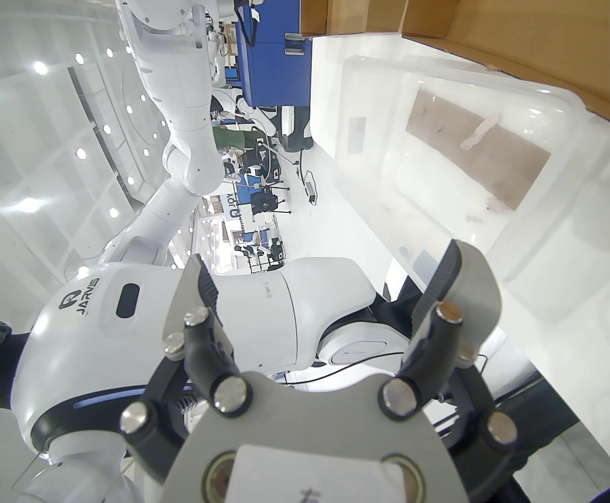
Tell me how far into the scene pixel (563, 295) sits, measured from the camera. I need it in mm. Maybe 208 millimetres.
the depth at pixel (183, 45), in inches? Somewhere near 11.8 inches.
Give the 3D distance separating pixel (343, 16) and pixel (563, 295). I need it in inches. The distance is about 23.6 inches.
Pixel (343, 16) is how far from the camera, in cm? It's about 45.1 centimetres away.
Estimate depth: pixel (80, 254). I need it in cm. About 354.9 centimetres from the camera.
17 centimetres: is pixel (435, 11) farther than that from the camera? Yes
